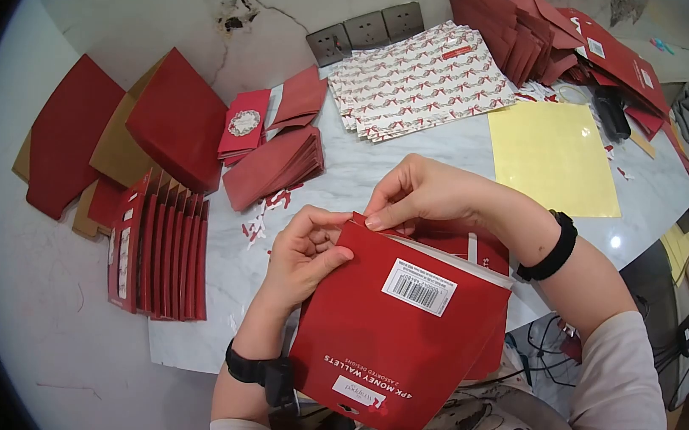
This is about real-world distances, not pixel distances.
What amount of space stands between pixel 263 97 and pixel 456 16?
47.3cm

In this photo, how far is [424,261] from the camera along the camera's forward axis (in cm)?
25.6

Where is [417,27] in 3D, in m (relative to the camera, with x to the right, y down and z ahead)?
(0.156, -0.418, 0.454)

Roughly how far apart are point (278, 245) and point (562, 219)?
0.291 meters

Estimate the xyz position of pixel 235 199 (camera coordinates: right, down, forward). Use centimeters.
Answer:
(-18.3, -2.5, 41.1)

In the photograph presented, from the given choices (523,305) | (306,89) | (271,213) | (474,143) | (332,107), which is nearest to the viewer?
(523,305)

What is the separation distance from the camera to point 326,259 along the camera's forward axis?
25.0 centimetres

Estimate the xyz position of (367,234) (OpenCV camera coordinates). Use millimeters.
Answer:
(23, 20, 263)

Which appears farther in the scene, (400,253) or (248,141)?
(248,141)

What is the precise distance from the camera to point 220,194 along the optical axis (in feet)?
1.563

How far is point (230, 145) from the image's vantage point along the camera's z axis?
1.547 feet

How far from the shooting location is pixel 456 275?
0.246m

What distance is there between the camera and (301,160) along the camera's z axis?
1.284 feet

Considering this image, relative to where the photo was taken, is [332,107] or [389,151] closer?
[389,151]

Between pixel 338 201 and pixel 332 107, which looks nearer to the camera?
pixel 338 201

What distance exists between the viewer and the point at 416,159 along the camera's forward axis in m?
0.244

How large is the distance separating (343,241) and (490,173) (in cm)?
22.2

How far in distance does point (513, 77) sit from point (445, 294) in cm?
39.5

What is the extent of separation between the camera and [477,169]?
324 mm

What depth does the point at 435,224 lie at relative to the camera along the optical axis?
1.024ft

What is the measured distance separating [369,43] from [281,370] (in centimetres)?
61.9

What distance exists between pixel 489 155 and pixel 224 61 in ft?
1.903

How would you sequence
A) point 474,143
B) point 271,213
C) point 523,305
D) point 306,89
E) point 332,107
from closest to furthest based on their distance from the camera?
point 523,305, point 474,143, point 271,213, point 332,107, point 306,89
